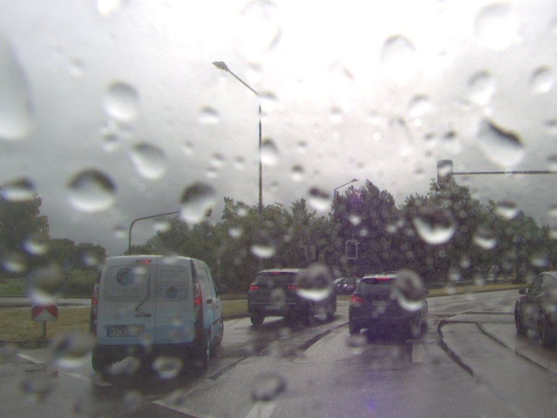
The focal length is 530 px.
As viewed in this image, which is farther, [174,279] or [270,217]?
[270,217]

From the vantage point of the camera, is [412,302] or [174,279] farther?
[412,302]

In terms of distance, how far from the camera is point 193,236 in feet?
157

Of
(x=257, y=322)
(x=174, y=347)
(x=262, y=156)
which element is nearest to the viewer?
(x=174, y=347)

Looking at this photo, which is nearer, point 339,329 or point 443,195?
point 339,329

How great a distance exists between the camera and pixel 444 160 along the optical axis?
22021mm

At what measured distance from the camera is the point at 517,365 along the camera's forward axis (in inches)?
342

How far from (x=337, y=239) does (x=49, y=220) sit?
37353 mm

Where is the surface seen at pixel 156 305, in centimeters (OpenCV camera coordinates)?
(-183, 142, 837)

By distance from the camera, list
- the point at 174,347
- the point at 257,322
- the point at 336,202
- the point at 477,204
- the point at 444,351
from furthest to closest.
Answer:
the point at 477,204 > the point at 336,202 > the point at 257,322 > the point at 444,351 > the point at 174,347

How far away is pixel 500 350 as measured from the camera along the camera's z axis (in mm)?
10290

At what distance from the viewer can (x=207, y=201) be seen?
33.6m

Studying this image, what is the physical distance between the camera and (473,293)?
37451 mm

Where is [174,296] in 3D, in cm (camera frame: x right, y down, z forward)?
(-156, 129, 840)

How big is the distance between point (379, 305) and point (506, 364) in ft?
13.9

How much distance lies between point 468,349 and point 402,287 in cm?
352

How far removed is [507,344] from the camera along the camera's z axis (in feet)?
36.4

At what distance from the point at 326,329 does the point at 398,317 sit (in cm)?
319

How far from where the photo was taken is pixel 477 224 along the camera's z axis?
218ft

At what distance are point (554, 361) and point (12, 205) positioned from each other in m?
65.5

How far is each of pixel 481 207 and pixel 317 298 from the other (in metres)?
58.4

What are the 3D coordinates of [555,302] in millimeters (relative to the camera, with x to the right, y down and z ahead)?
(5714, 1829, 10255)

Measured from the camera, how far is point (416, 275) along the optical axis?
76.1 metres
